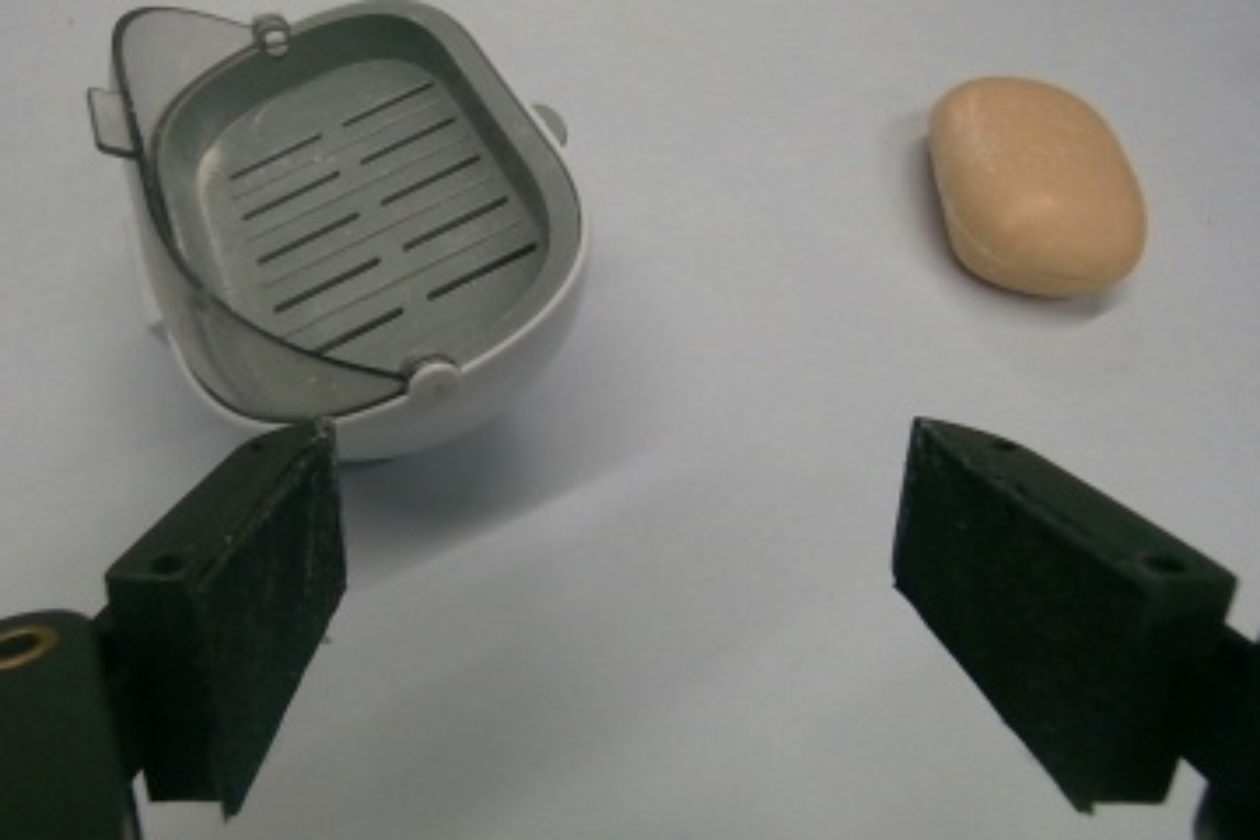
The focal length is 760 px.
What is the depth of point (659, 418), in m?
0.19
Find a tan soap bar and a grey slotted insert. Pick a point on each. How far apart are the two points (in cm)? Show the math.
Tan soap bar: at (1037, 180), depth ≈ 21.5 cm
Grey slotted insert: at (372, 236), depth ≈ 17.3 cm
Offset in the image plane ≈ 18.3 cm
Depth offset = 21.5 - 17.3 = 4.2 cm
Distance = sqrt(offset in the image plane^2 + depth offset^2) = sqrt(18.3^2 + 4.2^2) = 18.8 cm
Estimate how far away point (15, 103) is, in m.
0.25
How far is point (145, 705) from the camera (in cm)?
6.6
